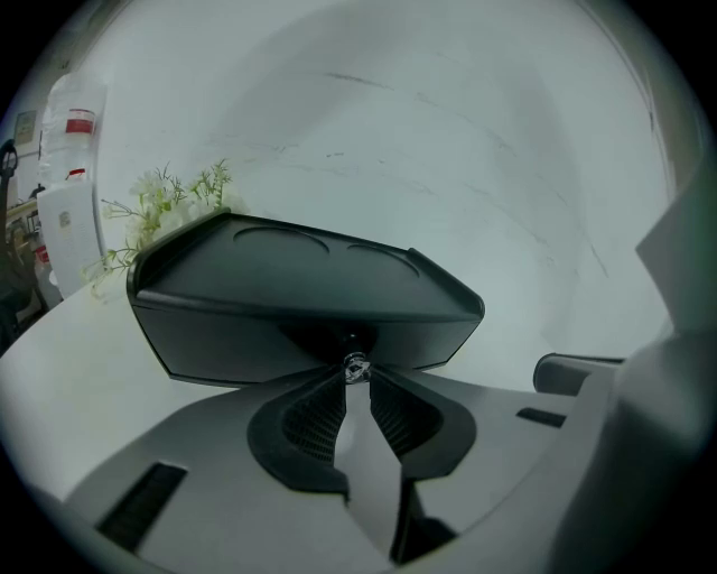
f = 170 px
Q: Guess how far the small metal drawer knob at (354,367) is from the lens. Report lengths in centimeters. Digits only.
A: 10.0
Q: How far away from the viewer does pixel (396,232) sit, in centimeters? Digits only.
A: 24.7
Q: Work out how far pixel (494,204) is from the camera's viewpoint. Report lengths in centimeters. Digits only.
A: 21.1
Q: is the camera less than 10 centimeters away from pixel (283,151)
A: no
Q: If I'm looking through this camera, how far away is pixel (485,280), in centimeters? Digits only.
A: 27.1
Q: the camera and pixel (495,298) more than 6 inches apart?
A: yes
